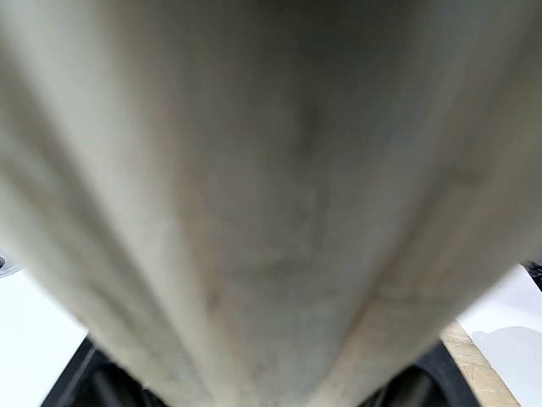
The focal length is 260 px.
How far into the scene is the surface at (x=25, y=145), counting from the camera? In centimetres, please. around 6.2 cm
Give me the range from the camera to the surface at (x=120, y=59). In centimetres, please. around 5.3 cm
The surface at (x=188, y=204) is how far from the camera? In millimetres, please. around 52 mm
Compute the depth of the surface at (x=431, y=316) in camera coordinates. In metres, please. around 0.049 m
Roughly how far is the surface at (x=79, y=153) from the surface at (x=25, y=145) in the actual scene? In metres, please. around 0.017 m
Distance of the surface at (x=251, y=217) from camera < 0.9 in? no
